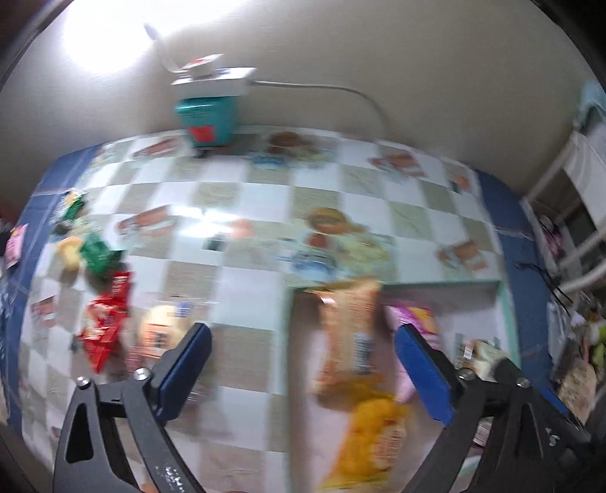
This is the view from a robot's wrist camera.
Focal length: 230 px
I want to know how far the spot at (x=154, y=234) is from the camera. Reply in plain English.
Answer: 0.251 meters or so.
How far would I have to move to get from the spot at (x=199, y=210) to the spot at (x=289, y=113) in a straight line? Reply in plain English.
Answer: ~0.227 meters
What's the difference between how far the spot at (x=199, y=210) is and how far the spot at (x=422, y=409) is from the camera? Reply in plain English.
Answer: That's about 0.088 meters.
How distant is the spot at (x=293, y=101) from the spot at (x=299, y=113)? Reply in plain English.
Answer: Estimated: 0.025 meters.
